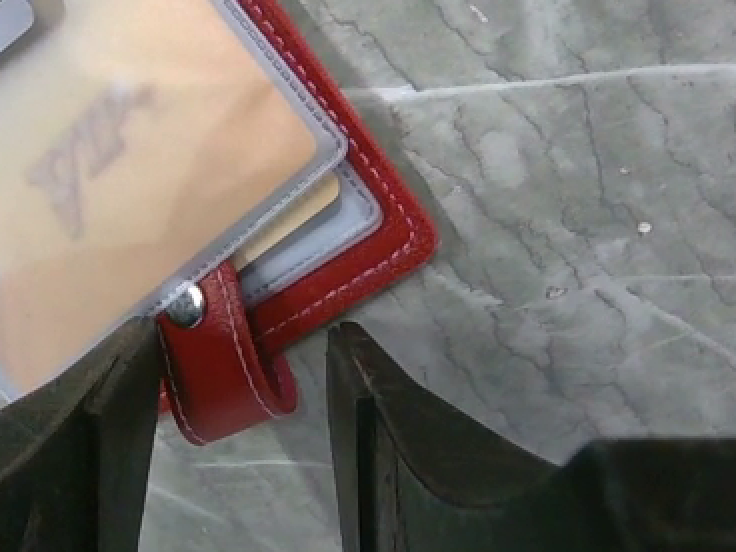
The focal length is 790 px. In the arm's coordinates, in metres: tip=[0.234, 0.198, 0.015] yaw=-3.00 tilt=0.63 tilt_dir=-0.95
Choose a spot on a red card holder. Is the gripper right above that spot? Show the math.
Red card holder: pixel (229, 379)
Spot straight below the gripper: (256, 327)
Gap right in the image: about -0.002 m
Gap up in the image: about -0.006 m
Image right, in the arm's axes = (cos(yaw), sin(yaw)) = (cos(-3.00), sin(-3.00)) = (-0.990, -0.141)
Image up, in the arm's axes = (-sin(yaw), cos(yaw)) = (0.141, -0.990)
Move = gap right * image right + gap up * image up = -0.002 * (-0.990, -0.141) + (-0.006) * (0.141, -0.990) = (0.001, 0.006) m
New position = tip + move = (0.234, 0.198) + (0.001, 0.006) = (0.235, 0.204) m
Distance to move = sqrt(0.001^2 + 0.006^2) = 0.006 m
Lined up (within 0.02 m)? 0.006 < 0.02, so yes
